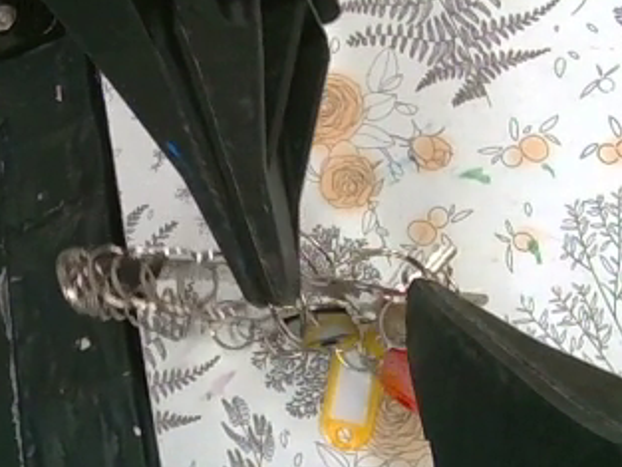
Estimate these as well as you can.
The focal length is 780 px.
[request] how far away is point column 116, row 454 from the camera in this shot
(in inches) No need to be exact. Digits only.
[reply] 14
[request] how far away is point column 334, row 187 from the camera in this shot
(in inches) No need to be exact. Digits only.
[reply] 15
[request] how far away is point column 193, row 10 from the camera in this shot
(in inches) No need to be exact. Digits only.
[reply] 7
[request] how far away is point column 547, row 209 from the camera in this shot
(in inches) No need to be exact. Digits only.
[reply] 14
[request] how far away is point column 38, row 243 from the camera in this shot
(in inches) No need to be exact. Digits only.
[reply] 16
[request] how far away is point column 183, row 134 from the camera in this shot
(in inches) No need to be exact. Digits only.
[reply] 7
